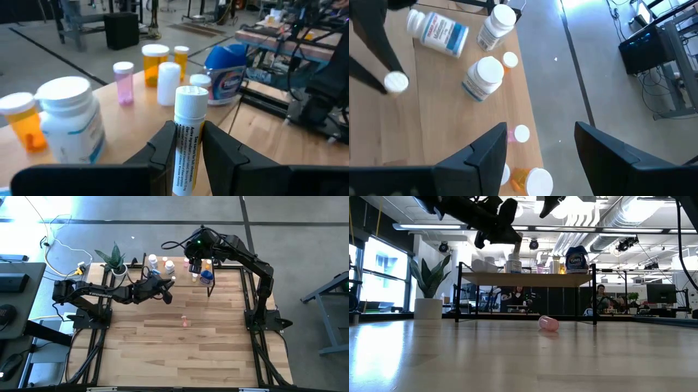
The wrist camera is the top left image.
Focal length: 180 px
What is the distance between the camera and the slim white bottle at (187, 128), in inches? 4 inches
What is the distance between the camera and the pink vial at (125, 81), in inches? 10 inches
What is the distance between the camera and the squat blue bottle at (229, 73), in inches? 10 inches
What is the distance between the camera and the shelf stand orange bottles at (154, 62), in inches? 12 inches
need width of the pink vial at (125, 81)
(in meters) 0.02 meters
